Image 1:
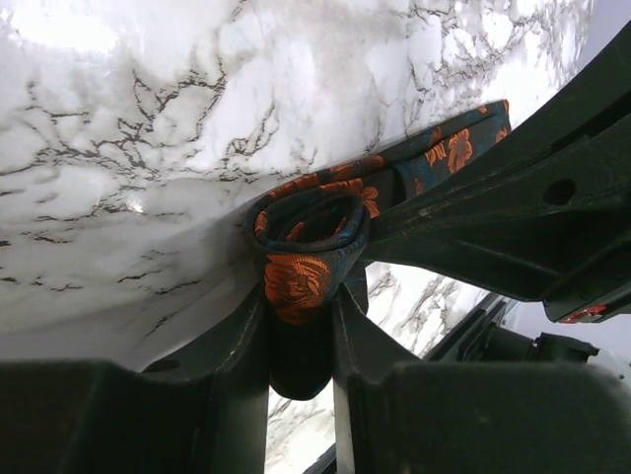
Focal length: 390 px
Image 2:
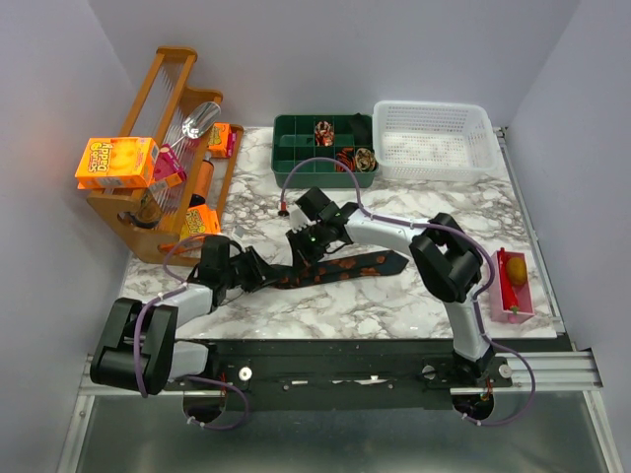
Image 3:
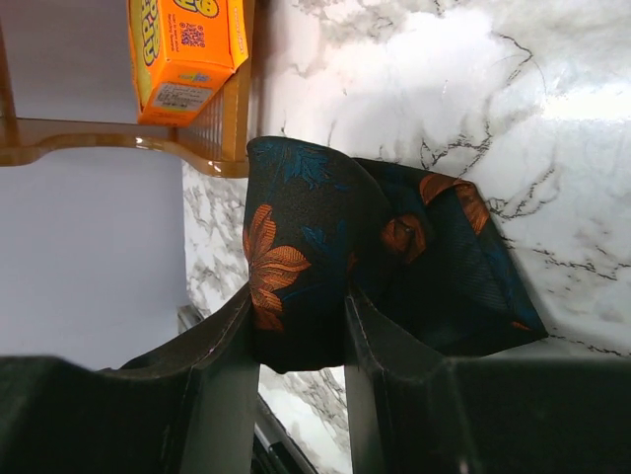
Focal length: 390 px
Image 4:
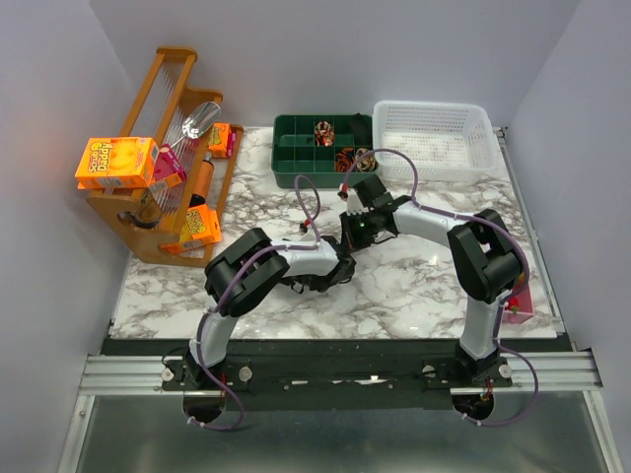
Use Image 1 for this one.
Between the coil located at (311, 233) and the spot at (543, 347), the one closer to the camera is the coil located at (311, 233).
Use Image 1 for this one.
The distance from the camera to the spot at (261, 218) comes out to 13.3 centimeters.
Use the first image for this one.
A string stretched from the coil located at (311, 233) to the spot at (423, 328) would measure 24.3 centimeters.
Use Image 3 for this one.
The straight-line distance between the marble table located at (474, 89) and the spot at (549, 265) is 6.5 centimeters.
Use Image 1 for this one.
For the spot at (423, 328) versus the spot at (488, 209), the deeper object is the spot at (423, 328).
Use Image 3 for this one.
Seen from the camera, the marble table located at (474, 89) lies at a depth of 13.4 centimeters.
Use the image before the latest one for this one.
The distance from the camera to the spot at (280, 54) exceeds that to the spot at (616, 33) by 14.1 centimeters.
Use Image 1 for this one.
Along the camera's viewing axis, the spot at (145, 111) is 10.8 centimeters out.
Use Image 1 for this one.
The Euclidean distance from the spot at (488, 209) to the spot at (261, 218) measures 7.8 centimeters.
